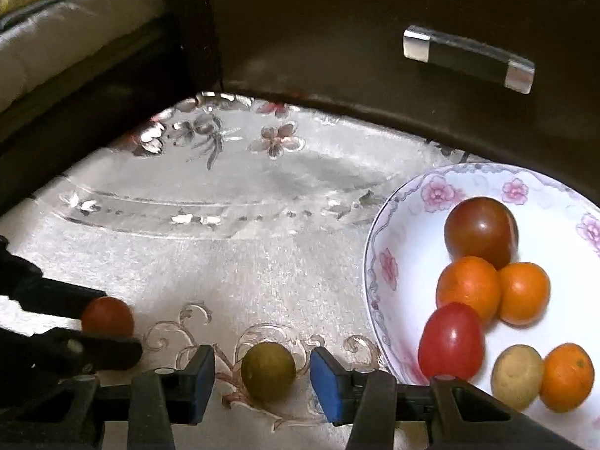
The distance from the camera to the dark red tomato @ (453,340) is 126 millimeters.
The distance from the camera to the small red tomato @ (106,318) is 164 millimeters.
The distance from the camera to the metal handle @ (483,61) is 170 millimeters.
The distance from the camera to the green-brown round fruit @ (267,364) is 151 millimeters.
A gripper closing on the green-brown round fruit @ (267,364) needs an opening of about 24 millimeters.
